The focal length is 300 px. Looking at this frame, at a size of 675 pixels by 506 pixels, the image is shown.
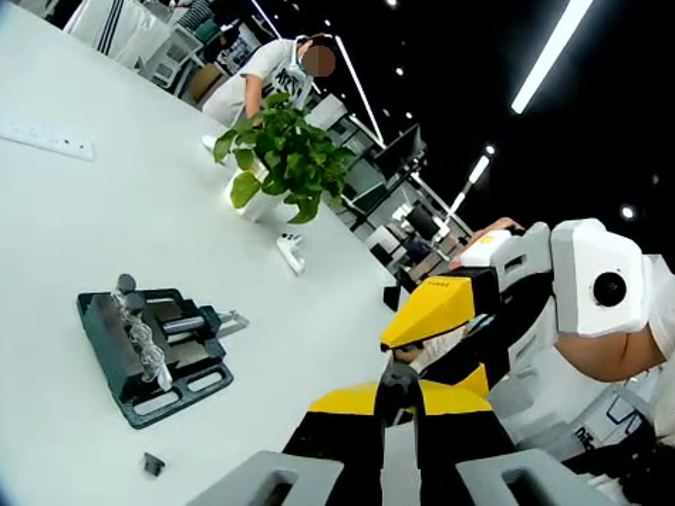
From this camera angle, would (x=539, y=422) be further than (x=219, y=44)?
No

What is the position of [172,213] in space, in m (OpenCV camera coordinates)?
(-0.294, -0.067, 0.468)

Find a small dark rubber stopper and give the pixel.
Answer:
[154,465]

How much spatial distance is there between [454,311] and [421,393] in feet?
0.143

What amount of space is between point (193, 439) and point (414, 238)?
4.441 metres

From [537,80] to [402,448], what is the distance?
2.483 m

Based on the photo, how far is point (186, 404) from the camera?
0.774 ft

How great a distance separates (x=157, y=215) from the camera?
425mm

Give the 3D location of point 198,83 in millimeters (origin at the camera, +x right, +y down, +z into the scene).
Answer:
(-2275, -2553, 3741)

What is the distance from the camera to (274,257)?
2.301 ft

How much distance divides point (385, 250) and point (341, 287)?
11.646 ft

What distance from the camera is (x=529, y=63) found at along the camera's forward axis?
1.923m

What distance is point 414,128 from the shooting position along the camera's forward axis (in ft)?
5.740

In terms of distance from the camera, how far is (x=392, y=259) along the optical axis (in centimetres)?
436.6

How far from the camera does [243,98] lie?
1360 millimetres

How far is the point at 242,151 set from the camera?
2.118 feet

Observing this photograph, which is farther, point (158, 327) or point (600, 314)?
point (158, 327)

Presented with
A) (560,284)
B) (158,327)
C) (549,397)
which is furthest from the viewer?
(549,397)
